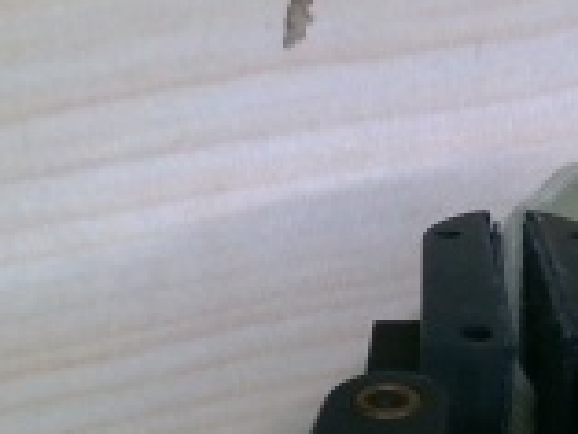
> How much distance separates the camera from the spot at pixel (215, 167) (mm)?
Close to 176mm.
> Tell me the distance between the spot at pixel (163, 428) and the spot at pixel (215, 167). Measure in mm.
About 55mm apart.
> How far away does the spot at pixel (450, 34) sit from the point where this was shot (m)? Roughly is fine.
Close to 0.18m.
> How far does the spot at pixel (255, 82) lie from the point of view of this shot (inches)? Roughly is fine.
Maybe 7in.
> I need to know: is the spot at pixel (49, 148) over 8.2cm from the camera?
Yes.
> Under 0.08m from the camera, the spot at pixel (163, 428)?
No.
